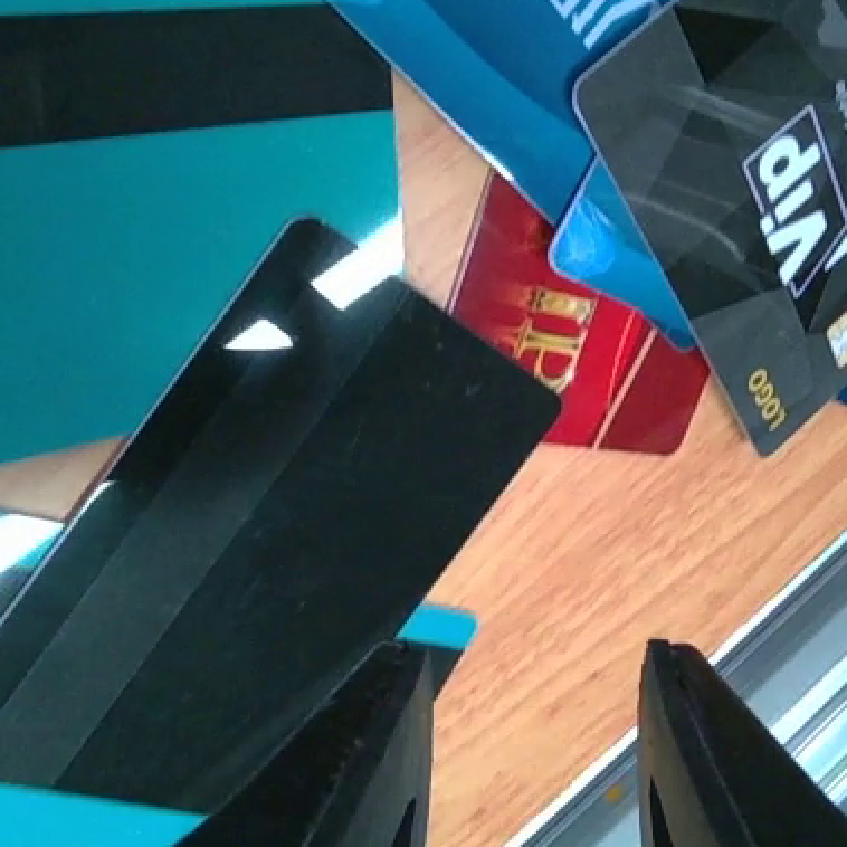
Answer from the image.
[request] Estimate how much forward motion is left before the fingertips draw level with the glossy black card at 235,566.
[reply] 0.025 m.
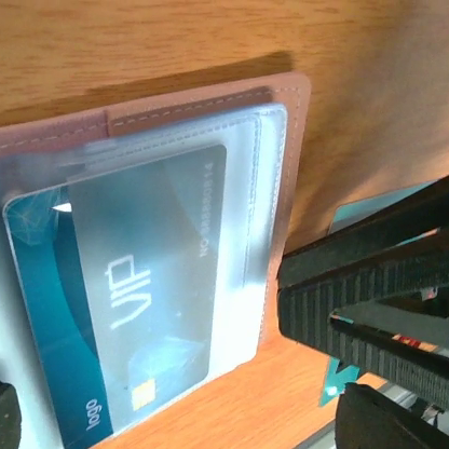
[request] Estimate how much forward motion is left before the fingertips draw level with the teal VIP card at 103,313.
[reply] 0.018 m.
